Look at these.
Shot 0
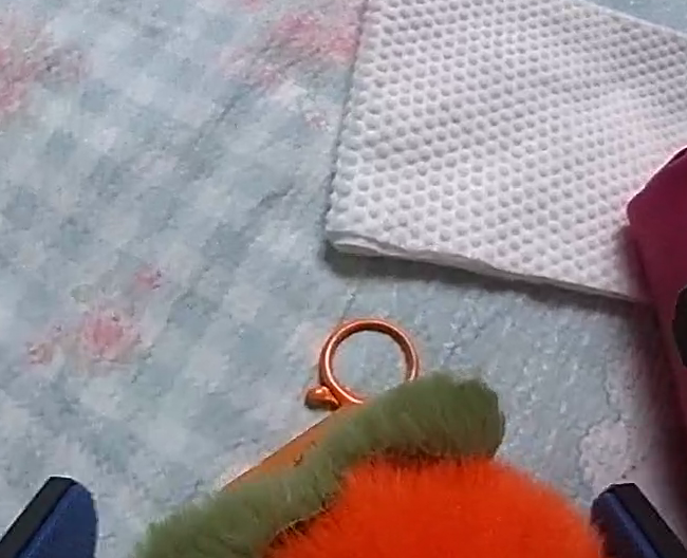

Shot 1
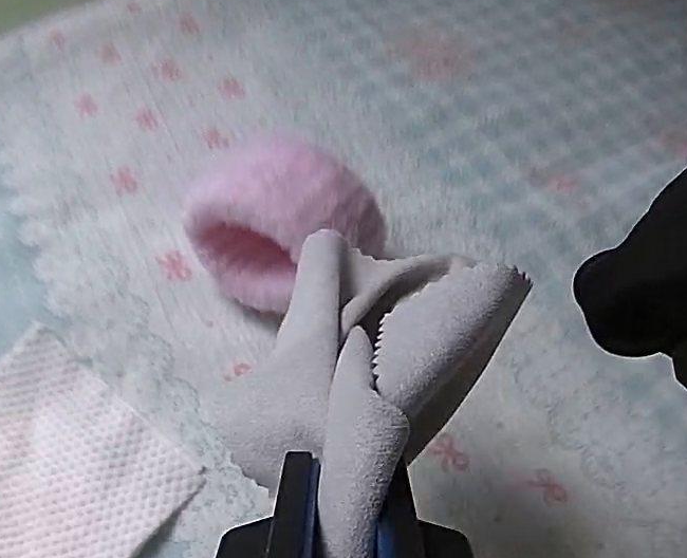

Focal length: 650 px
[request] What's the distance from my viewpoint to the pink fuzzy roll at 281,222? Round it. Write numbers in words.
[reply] Twenty-two centimetres.
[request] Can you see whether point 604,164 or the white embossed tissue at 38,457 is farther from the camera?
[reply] Point 604,164.
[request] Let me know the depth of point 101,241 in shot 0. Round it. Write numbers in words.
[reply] Fifteen centimetres.
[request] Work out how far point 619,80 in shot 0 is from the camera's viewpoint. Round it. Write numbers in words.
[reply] Eighteen centimetres.
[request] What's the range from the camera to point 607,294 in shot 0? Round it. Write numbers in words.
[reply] Sixteen centimetres.
